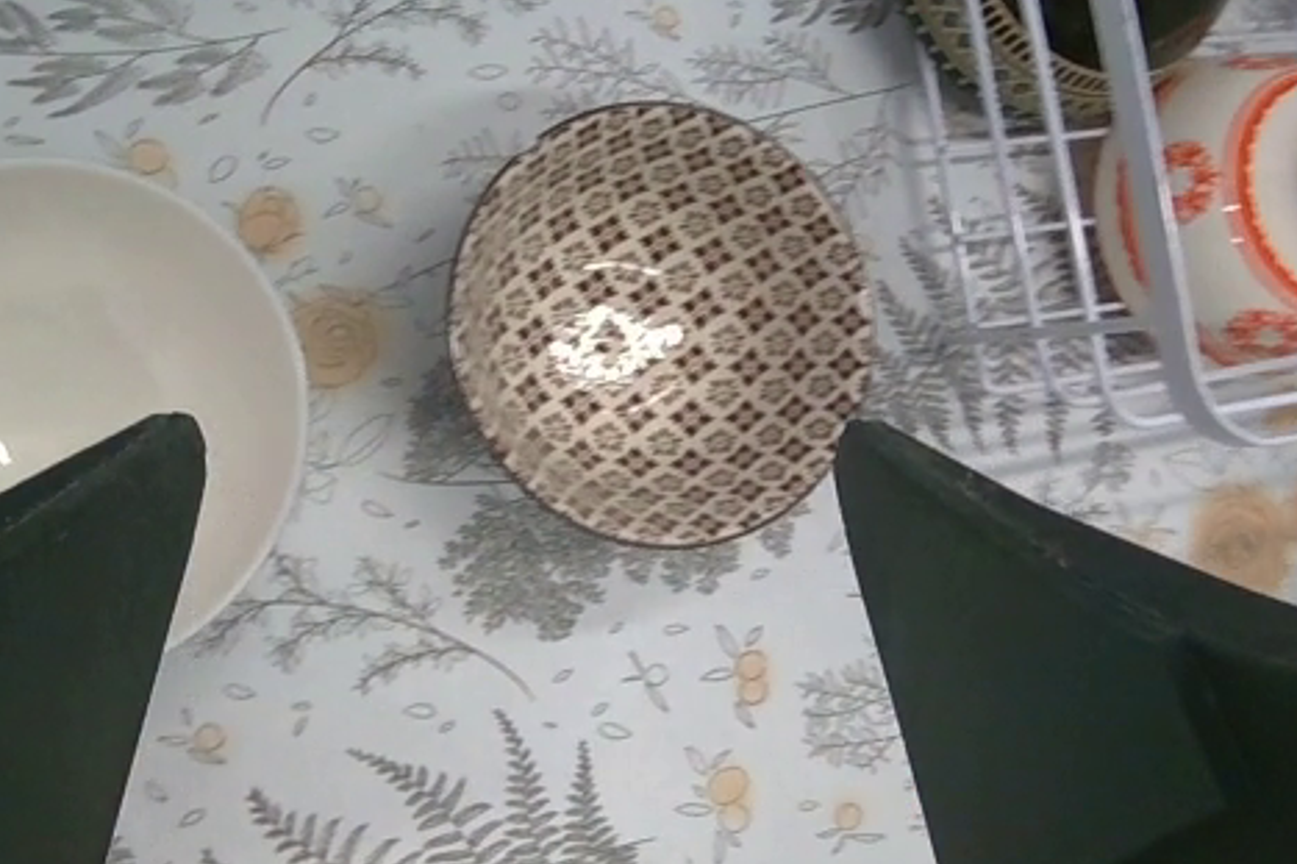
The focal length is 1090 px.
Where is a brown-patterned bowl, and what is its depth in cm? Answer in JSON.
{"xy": [656, 281], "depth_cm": 33.4}
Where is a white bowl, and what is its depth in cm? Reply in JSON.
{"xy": [15, 309], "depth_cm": 29.5}
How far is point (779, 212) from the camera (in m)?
0.305
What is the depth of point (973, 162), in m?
0.380
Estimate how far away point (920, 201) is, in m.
0.373
